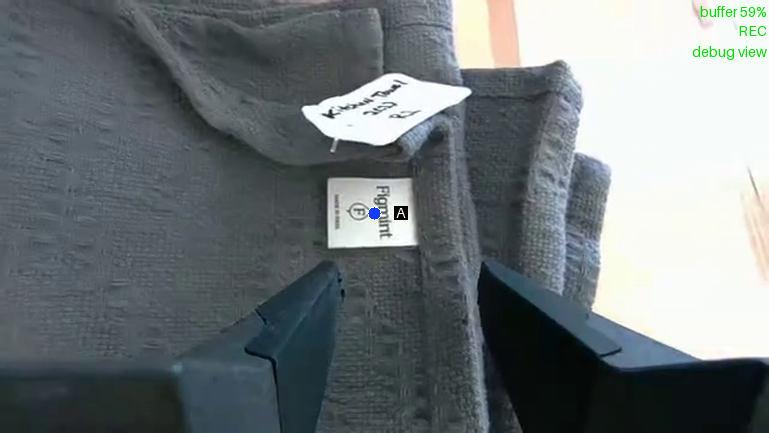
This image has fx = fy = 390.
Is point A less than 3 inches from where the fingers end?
Yes.

